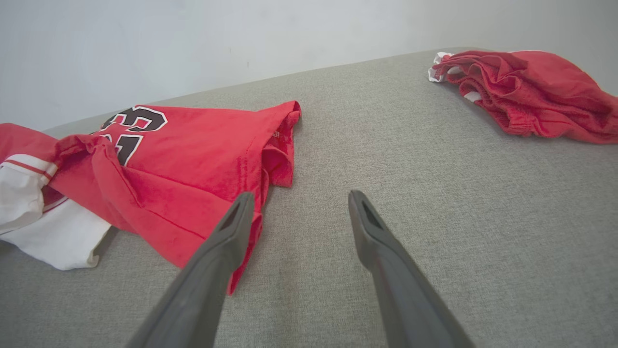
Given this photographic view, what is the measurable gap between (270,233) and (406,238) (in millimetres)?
99

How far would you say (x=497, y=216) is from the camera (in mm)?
163

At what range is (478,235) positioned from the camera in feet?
0.51

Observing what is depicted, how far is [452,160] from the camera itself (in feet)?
0.65

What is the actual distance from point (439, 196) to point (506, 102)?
0.11 m

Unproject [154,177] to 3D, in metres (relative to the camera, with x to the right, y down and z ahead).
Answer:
(-0.130, -0.012, 0.194)

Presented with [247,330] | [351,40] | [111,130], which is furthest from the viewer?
[351,40]

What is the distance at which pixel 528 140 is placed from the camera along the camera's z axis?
0.661ft

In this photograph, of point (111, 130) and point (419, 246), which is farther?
point (111, 130)

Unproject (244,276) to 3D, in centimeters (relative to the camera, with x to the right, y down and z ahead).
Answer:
(-4.5, 5.9, 16.2)

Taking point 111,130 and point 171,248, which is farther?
point 111,130

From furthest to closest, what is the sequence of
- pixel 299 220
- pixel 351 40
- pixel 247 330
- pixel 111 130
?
1. pixel 351 40
2. pixel 111 130
3. pixel 299 220
4. pixel 247 330

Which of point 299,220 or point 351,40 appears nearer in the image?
point 299,220

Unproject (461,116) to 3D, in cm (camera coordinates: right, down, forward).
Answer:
(15.5, -7.7, 23.7)

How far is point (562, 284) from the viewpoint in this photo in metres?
0.13

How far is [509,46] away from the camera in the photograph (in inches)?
21.37

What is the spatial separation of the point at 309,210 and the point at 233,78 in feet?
1.77

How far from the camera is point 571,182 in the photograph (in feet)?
0.56

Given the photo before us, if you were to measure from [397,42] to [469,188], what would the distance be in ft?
1.68

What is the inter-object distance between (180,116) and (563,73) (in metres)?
0.41

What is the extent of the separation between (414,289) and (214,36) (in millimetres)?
653

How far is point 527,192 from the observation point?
0.558 feet

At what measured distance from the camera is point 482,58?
0.22 m
